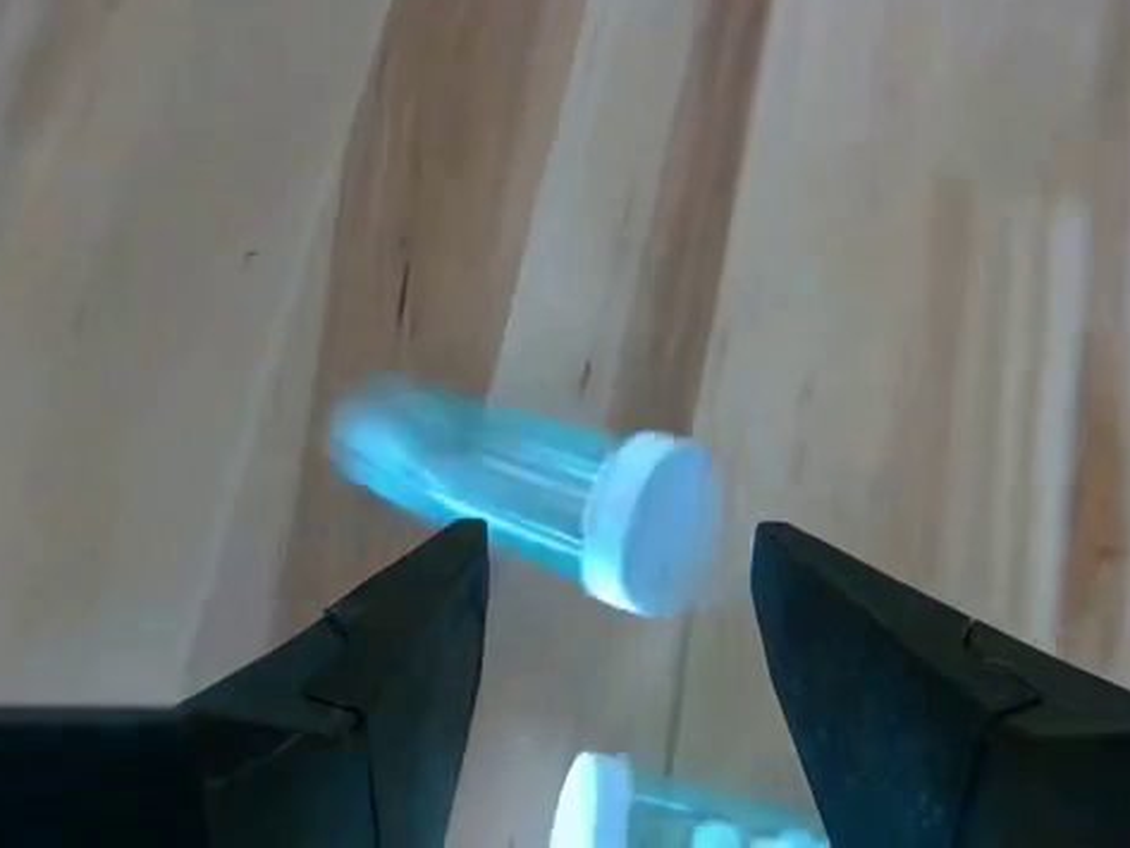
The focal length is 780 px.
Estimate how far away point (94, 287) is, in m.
0.159
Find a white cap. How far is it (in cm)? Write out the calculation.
Position in the image: (598, 779)
Edges: (560, 800), (631, 800)
Size in pixels = 631 − 560 = 71 px
Actual size ≈ 1.4 cm
Distance from the camera = focal length × actual size ÷ size in pixels = 780 × 1.4 ÷ 71 = 15.4 cm
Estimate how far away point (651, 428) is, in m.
0.168
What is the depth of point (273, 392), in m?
0.160
